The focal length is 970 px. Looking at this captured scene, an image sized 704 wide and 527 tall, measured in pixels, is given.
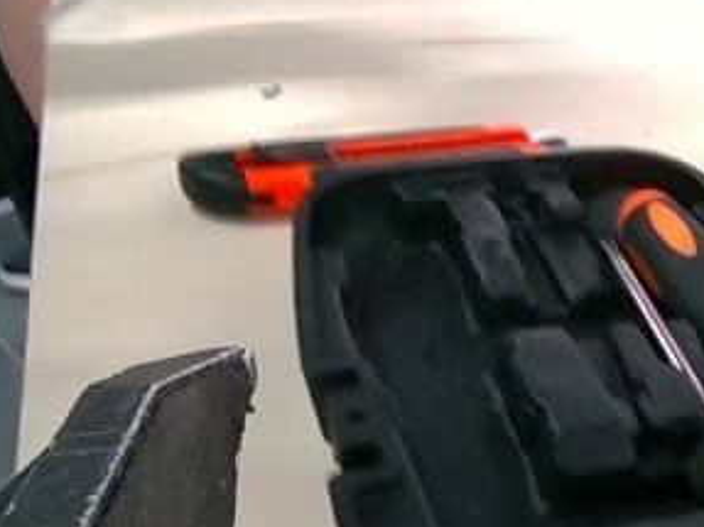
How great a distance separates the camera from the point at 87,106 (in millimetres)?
464

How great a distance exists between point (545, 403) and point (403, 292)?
8.2 centimetres

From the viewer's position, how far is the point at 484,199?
1.051 ft

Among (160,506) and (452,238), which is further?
(452,238)

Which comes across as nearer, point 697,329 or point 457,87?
point 697,329

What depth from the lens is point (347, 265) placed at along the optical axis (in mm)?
303

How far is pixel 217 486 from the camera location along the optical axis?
89 millimetres

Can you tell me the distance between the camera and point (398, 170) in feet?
1.053

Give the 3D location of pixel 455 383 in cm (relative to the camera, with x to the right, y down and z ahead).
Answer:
(2.9, 3.3, 26.5)

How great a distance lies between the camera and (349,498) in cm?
20.0

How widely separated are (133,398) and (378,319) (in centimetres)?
21.8

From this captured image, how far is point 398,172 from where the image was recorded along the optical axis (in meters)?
0.321

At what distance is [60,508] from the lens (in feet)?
0.215

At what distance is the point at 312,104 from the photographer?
45.7 cm

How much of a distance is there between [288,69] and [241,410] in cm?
40.7

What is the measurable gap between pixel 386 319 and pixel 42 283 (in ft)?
0.412

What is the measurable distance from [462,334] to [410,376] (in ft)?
0.082

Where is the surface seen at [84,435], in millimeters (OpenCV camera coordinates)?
(-19, 13, 73)

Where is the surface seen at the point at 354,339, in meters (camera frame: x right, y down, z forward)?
(0.001, 0.022, 0.282)

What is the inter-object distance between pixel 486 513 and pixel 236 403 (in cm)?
13.9

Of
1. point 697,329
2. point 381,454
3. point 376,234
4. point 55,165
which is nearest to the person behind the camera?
point 381,454

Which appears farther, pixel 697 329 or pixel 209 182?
pixel 209 182

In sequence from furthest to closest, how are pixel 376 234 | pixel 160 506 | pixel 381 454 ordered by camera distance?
pixel 376 234 > pixel 381 454 > pixel 160 506
